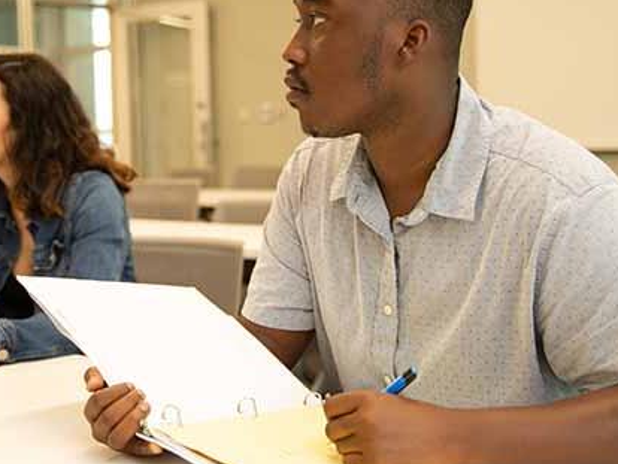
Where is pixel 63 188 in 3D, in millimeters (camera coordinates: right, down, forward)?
(-529, -93, 2048)

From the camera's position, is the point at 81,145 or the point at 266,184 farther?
the point at 266,184

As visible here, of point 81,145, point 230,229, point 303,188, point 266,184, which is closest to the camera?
point 303,188

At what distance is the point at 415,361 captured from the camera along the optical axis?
4.13ft

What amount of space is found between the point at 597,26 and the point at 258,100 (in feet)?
9.25

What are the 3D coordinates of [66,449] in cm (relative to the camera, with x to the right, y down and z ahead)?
(-29, 26, 112)

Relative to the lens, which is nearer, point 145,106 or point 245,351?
point 245,351

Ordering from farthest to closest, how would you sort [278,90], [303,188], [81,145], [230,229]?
[278,90] > [230,229] > [81,145] > [303,188]

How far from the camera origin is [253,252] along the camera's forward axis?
2.80 metres

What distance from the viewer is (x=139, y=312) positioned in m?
1.23

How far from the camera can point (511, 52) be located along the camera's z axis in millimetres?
6476

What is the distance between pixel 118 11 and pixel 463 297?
7604mm

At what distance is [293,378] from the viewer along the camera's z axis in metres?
1.26

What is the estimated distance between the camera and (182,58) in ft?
26.9

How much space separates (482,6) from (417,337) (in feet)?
18.7

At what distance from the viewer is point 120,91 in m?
8.39

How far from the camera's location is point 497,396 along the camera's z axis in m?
1.22

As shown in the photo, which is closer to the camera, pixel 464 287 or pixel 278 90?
pixel 464 287

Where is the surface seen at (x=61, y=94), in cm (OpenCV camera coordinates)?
(-56, -31, 216)

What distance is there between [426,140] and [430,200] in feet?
0.33

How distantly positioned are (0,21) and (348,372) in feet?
22.8

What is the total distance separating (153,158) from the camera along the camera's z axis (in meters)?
8.63

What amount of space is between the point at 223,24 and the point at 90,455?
7.18 meters
